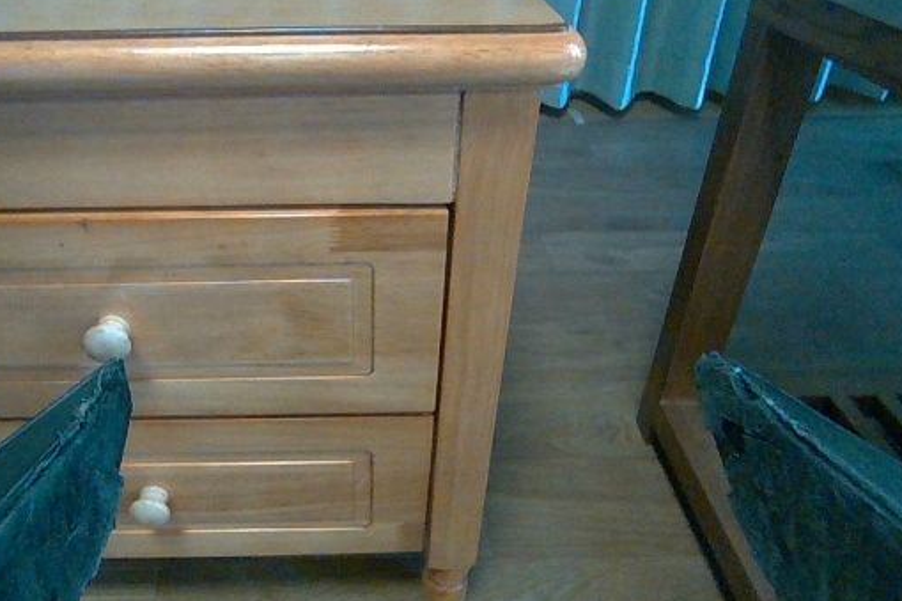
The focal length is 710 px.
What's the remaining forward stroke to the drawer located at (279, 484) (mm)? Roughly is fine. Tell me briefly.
Approx. 246 mm.
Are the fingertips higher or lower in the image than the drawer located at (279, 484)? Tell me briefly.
In the image, the fingertips appear higher than the drawer located at (279, 484).
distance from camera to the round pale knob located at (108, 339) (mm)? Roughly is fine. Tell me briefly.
I'd say 387 mm.
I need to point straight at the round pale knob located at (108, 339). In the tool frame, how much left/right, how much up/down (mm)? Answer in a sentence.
Move the gripper 141 mm to the left and 181 mm down.
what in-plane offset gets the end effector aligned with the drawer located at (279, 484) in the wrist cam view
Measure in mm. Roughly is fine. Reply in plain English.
56 mm to the left and 324 mm down, then it's aligned.
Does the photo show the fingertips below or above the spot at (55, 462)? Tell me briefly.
In the photo, the fingertips are above the spot at (55, 462).
